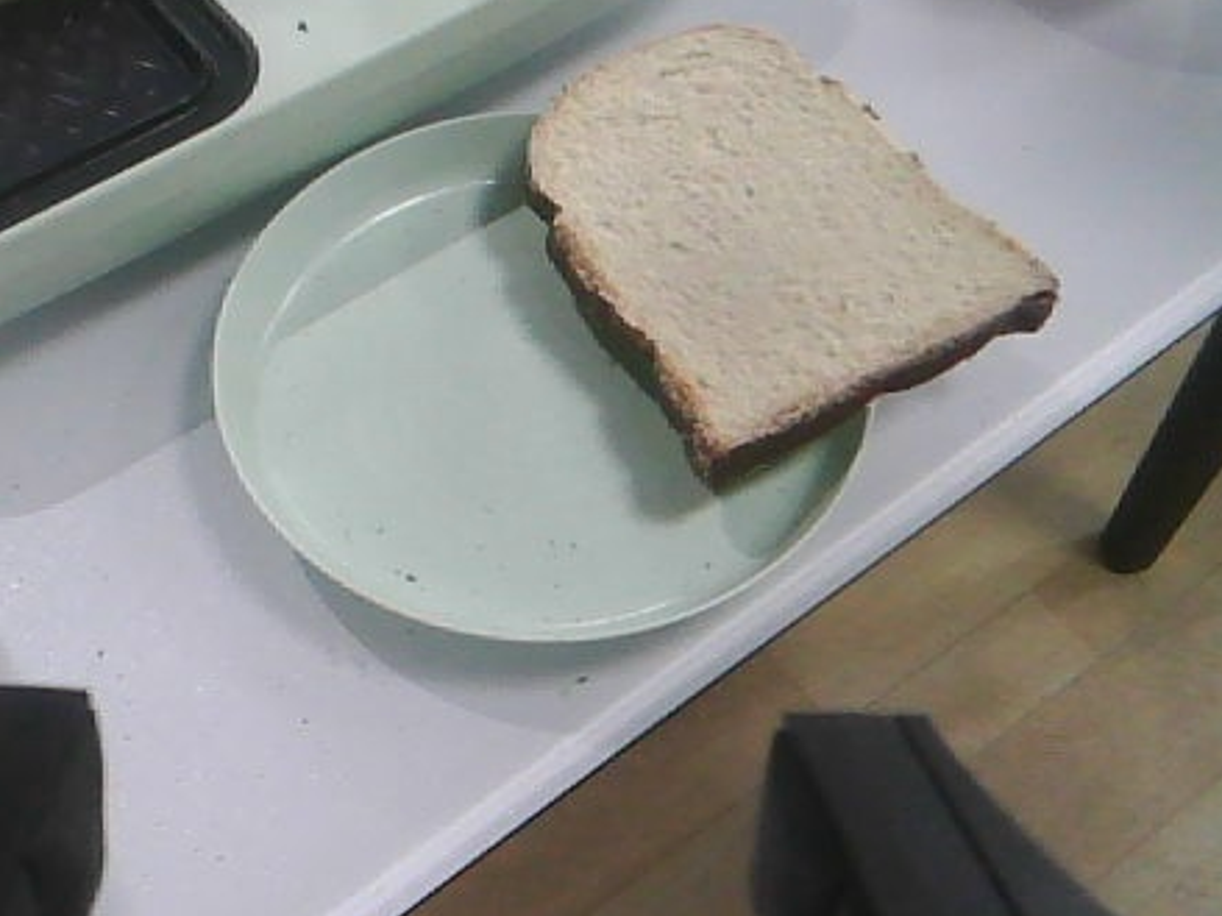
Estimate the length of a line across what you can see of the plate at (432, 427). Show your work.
Real span ≈ 17.1 cm
Edges: (279, 214), (715, 603)
Span in pixels = √((715 − 279)² + (603 − 214)²) = 584 px
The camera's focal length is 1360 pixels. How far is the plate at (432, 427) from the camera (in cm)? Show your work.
Distance from the camera = focal length × real span ÷ span in pixels = 1360 × 17.1 ÷ 584 = 39.8 cm
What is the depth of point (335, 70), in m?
0.393
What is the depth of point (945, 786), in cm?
9.8
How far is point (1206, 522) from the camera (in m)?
1.264
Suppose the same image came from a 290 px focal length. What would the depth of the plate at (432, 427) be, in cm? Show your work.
Distance from the camera = focal length × real span ÷ span in pixels = 290 × 17.1 ÷ 584 = 8.5 cm
